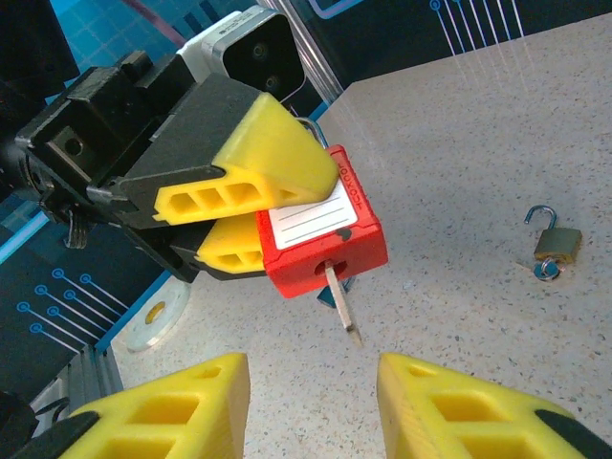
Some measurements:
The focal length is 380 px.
- Compute the up-down displacement of the red padlock @ (319, 234) from the gripper's pointing axis in the gripper's frame. Answer in cm.
- up 2.0 cm
- The small brass padlock @ (555, 240): nearer than 60 cm to the end effector's fingertips? Answer yes or no.
- yes
- What's the left-right separation from the fingertips to the red padlock @ (319, 234)? Answer in cm.
- right 0.2 cm
- how far ahead of the gripper tips is the red padlock @ (319, 234) along its axis
Answer in cm.
- about 3.7 cm
